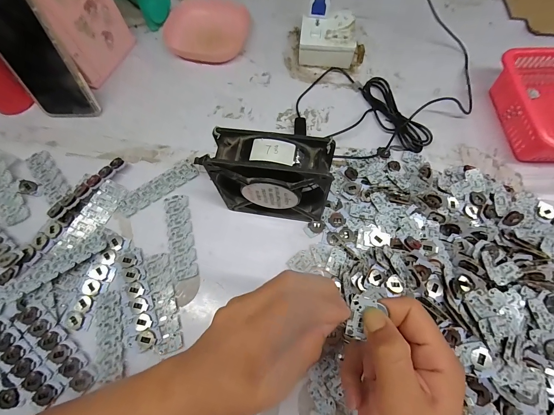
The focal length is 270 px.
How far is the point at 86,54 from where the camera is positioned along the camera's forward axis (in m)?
0.399

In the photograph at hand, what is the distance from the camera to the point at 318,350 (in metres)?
0.179

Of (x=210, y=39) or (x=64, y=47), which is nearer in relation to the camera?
(x=64, y=47)

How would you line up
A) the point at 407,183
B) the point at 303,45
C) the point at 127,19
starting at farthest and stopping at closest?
the point at 127,19 > the point at 303,45 > the point at 407,183

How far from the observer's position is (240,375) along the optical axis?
161 mm

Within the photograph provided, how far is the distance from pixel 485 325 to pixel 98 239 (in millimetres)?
432

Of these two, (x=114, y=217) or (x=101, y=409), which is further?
(x=114, y=217)

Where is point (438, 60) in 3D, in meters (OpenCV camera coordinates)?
(0.271, -0.247, 0.450)

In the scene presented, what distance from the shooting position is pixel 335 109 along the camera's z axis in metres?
0.415

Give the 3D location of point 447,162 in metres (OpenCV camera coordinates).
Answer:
(0.240, -0.063, 0.374)

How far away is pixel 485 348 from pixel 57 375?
0.425 meters

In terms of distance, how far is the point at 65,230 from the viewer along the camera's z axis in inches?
12.87

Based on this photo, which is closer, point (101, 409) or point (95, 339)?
point (101, 409)

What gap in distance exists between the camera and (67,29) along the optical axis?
14.16 inches

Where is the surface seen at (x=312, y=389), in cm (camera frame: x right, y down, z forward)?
(3.6, 18.3, 26.8)

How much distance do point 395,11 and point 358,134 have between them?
0.956 feet

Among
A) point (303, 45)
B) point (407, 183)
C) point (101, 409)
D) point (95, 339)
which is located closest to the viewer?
point (101, 409)

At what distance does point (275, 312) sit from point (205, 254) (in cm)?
18.2

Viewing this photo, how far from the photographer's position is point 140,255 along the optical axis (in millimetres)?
321

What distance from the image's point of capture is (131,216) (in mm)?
346

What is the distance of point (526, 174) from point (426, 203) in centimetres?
17.3

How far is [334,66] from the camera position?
1.442ft

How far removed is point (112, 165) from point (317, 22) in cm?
38.3
